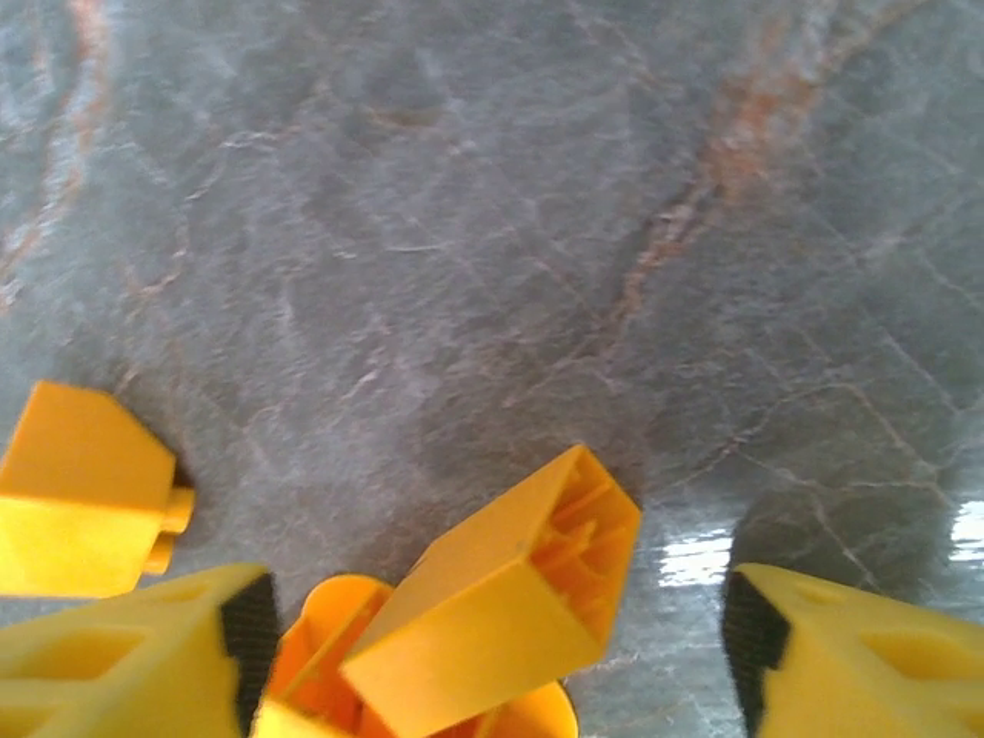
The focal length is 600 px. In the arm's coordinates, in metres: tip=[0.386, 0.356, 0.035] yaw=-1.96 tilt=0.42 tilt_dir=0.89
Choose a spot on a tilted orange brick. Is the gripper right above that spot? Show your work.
Tilted orange brick: at (506, 614)
Going straight down, the gripper lands at: (500, 590)
Offset right in the picture ≈ 0.008 m
Offset up in the picture ≈ 0.012 m (measured parallel to the ground, though from here the point appears below the landing spot)
Picture right, in the arm's axes = (cos(yaw), sin(yaw)) = (cos(-1.96), sin(-1.96)) = (-0.379, -0.925)
Picture up, in the arm's axes = (-sin(yaw), cos(yaw)) = (0.925, -0.379)
Move = offset right × picture right + offset up × picture up = 0.008 × (-0.379, -0.925) + 0.012 × (0.925, -0.379) = (0.008, -0.012) m
Goal = tip + move = (0.386, 0.356) + (0.008, -0.012) = (0.394, 0.344) m
Length of the move = √(0.008² + (-0.012)²) = 0.014 m
Lined up (within 0.02 m)? 0.014 < 0.02, so yes
